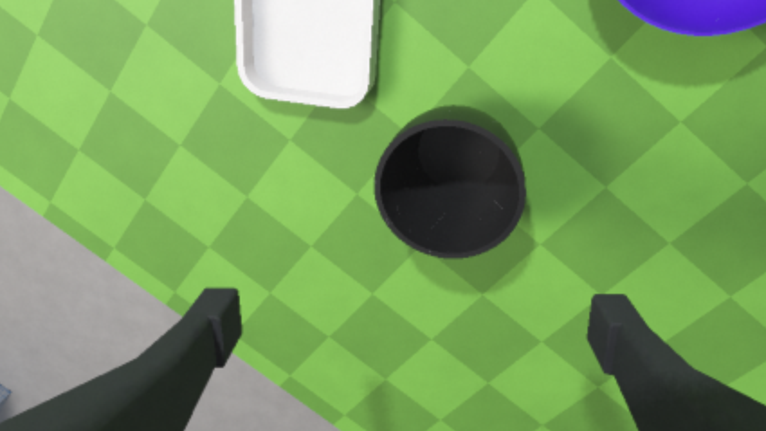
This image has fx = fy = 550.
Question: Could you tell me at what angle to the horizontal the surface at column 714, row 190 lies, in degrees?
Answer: 0°

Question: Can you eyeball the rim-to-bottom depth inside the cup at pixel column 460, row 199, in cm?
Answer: 4.9cm

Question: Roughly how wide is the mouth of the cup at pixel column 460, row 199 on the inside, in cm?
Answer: 5.9cm

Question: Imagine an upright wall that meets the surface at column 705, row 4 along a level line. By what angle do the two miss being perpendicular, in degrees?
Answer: 52°

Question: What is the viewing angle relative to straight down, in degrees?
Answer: 30°

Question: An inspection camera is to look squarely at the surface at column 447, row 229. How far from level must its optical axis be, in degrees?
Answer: 6°

